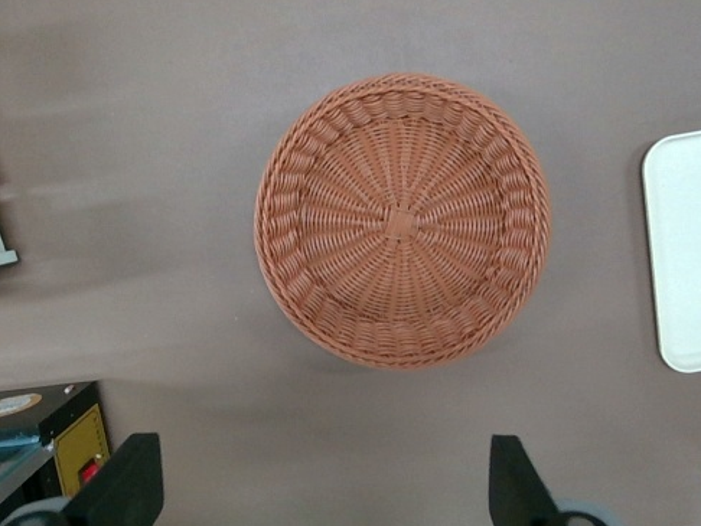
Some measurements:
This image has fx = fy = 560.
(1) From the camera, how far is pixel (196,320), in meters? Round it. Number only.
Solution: 0.63
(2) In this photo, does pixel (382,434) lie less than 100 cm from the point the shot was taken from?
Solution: yes
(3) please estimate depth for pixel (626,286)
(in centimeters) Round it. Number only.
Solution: 61
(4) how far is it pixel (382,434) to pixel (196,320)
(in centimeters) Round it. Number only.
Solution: 25
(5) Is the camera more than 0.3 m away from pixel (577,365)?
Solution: yes
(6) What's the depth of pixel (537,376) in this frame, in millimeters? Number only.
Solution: 629
